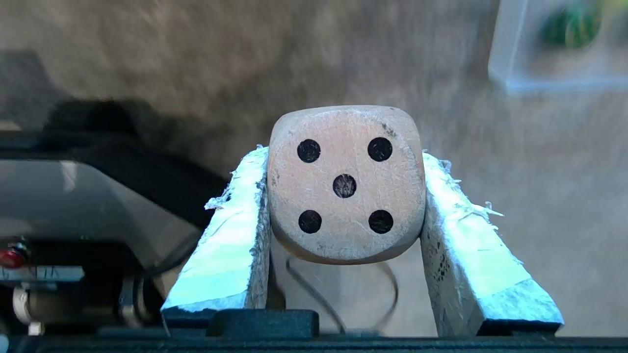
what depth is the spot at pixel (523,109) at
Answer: About 55.1 centimetres
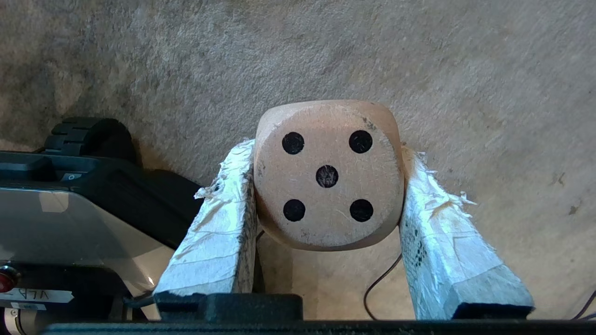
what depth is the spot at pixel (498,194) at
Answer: About 55.9 centimetres
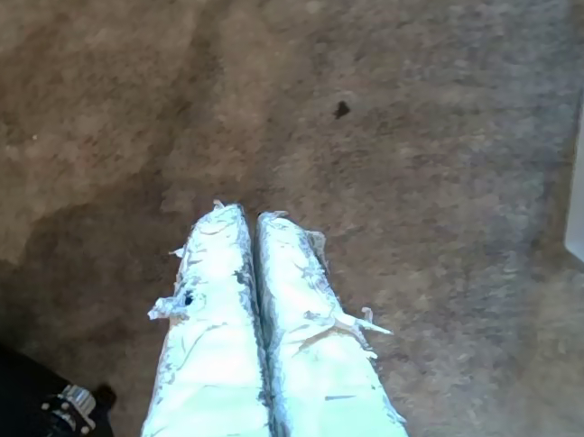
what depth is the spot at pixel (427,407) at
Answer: About 62.6 centimetres
